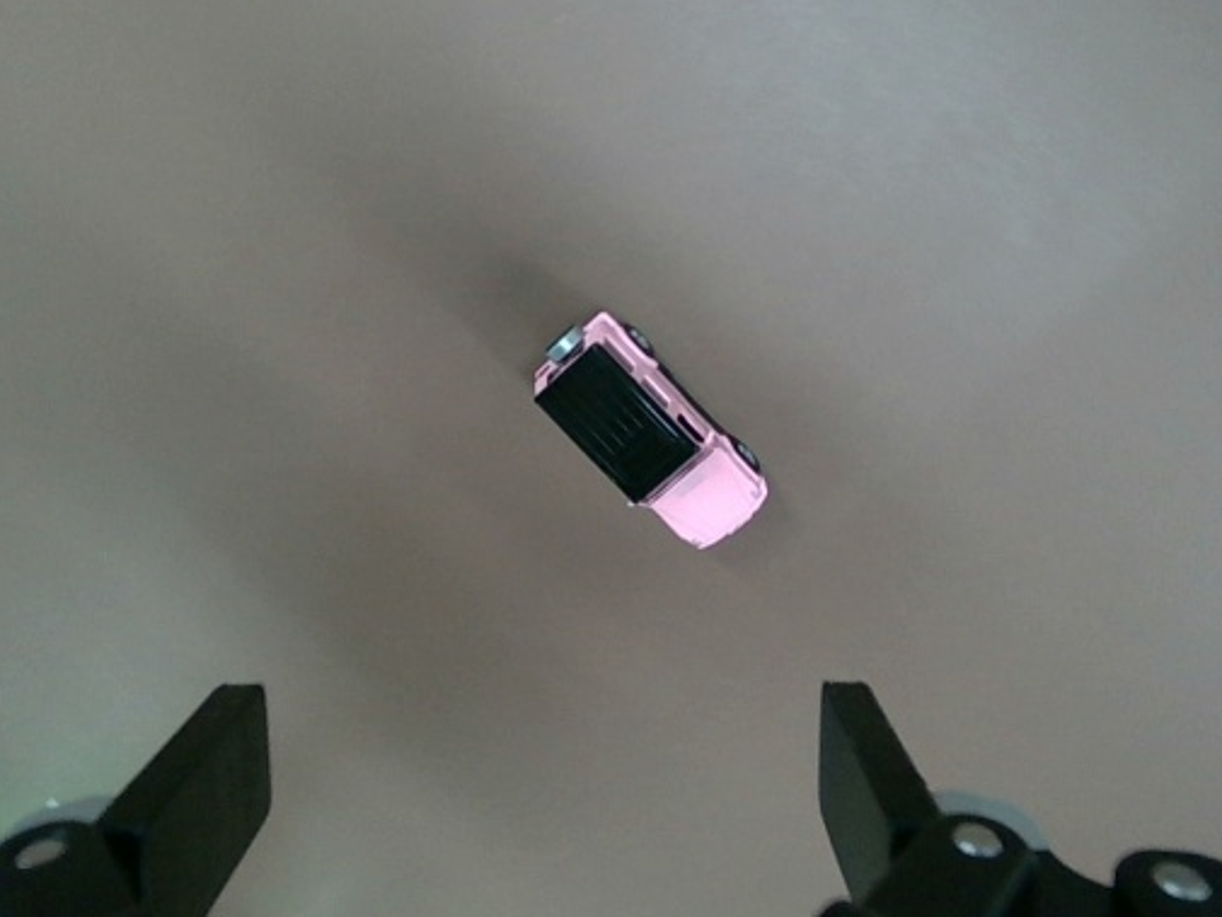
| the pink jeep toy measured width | 2.2 inches |
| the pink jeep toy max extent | 5.1 inches |
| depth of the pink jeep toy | 17.0 inches |
